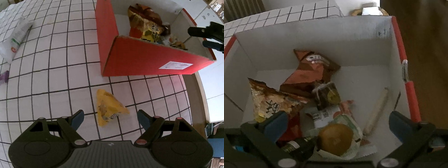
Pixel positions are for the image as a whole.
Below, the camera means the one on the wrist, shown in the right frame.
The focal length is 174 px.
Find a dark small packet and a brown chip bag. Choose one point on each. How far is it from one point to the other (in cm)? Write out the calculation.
Dark small packet: at (326, 96), depth ≈ 23.5 cm
Brown chip bag: at (310, 70), depth ≈ 25.8 cm
Gap across the image ≈ 4.4 cm
Depth gap = 25.8 − 23.5 = 2.3 cm
Distance = √(gap across the image² + depth gap²) = √(4.4² + 2.3²) = 5.0 cm
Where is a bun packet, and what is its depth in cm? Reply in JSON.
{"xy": [336, 135], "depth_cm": 19.5}
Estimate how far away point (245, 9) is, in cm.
110.1
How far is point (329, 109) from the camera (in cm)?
24.3
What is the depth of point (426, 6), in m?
1.722
